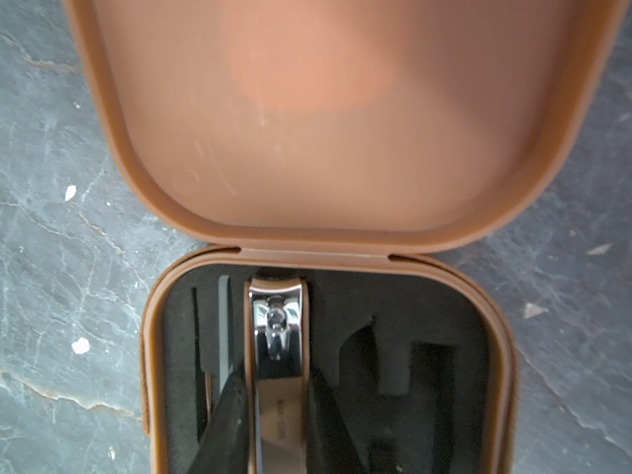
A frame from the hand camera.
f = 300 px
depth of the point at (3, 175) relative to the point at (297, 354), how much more Roughly 2.1 centimeters.
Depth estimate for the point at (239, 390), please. Looks like 8.1 centimeters.
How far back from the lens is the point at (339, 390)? Depth: 9.7 centimeters.
